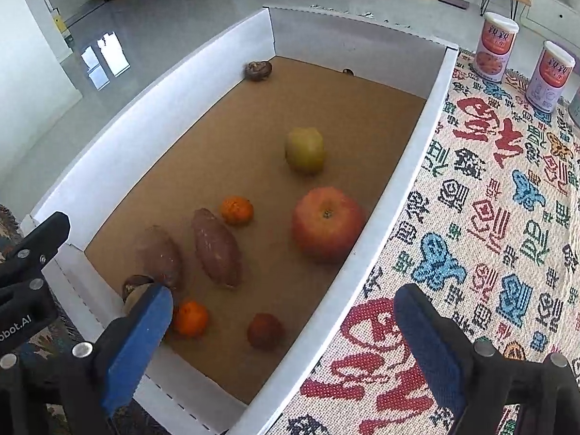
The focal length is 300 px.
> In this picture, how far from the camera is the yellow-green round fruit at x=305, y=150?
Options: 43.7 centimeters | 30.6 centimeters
30.6 centimeters
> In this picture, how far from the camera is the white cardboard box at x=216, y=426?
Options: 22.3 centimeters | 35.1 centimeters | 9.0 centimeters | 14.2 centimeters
14.2 centimeters
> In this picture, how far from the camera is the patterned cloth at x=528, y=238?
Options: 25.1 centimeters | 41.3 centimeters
25.1 centimeters
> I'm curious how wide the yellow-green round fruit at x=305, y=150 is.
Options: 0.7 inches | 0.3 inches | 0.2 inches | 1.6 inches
1.6 inches
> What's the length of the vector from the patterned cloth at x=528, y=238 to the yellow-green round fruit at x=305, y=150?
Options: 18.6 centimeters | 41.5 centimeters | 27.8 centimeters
27.8 centimeters
